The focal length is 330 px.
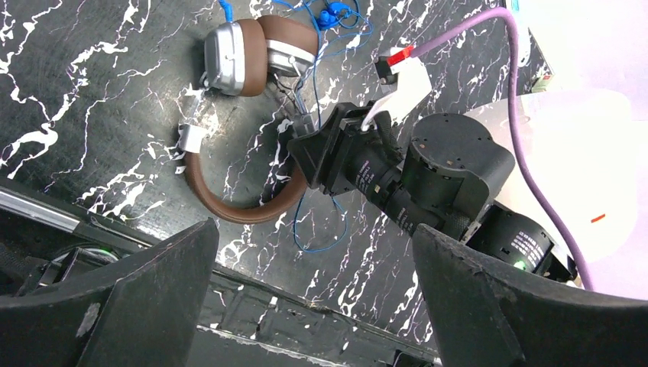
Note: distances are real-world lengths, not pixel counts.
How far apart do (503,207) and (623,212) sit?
0.263 m

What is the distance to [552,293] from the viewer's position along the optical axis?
6.8cm

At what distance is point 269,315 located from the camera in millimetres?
439

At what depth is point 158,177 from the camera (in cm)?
34.2

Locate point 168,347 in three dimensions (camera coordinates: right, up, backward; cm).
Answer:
(-4.8, -5.1, -10.4)

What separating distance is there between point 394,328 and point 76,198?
51.6 cm

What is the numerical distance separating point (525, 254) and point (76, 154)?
0.393 meters

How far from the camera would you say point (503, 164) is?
218 mm

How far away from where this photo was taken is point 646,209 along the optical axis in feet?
2.431

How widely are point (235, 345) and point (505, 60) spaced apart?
722 mm

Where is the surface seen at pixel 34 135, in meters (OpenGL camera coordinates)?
(-0.246, 0.044, -0.283)

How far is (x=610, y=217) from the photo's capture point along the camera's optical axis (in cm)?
40.3

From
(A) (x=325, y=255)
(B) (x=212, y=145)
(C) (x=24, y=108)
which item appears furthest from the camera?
(A) (x=325, y=255)

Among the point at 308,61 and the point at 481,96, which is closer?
the point at 308,61

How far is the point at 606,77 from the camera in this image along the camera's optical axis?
2.550 feet

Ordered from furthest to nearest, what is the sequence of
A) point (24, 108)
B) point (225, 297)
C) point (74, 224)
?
point (225, 297) > point (74, 224) > point (24, 108)

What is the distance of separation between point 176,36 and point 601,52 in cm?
88.0

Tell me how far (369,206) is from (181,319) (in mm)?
420

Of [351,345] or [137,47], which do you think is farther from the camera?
[351,345]

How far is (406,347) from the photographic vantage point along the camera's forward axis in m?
0.610

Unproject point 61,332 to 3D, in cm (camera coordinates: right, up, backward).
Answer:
(-4.8, -2.8, -6.2)

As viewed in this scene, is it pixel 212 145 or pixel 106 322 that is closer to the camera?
pixel 106 322

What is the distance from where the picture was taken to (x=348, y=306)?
51.5cm
